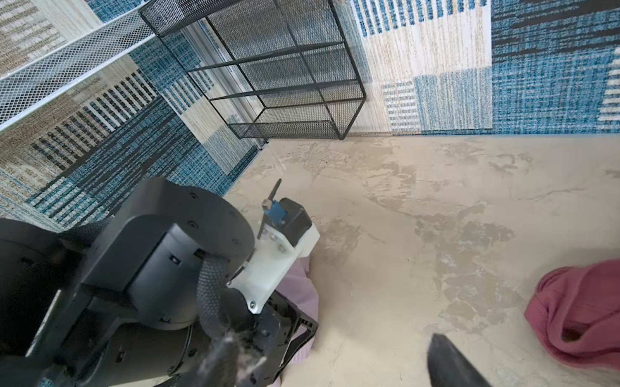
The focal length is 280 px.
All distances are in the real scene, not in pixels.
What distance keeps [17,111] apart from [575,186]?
855mm

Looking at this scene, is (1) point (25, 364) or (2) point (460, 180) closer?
(1) point (25, 364)

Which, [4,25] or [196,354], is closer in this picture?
[196,354]

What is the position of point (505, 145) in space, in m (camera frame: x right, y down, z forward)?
(0.325, -0.075, 0.437)

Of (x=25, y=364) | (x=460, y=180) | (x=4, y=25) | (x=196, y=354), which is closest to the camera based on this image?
(x=25, y=364)

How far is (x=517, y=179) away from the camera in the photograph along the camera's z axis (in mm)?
388

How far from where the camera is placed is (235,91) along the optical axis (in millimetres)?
785

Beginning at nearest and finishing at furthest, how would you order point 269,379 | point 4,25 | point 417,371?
point 269,379, point 417,371, point 4,25

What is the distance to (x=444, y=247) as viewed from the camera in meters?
0.38

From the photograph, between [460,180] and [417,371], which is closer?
[417,371]

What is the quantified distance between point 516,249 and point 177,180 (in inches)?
28.75

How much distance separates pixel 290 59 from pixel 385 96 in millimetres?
223

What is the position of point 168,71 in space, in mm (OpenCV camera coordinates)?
(-336, -275, 701)

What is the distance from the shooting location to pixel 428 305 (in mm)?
337

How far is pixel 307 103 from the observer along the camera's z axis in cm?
67.6

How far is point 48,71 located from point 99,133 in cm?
12.7

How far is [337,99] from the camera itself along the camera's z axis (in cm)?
61.9

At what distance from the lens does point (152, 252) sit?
0.15m

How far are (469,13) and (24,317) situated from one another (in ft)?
1.79

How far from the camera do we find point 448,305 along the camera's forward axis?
326mm

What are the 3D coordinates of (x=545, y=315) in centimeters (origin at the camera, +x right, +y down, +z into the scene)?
(22.6, 11.0, 24.9)

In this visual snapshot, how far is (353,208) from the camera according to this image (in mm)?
505

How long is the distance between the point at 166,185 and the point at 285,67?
0.55 m
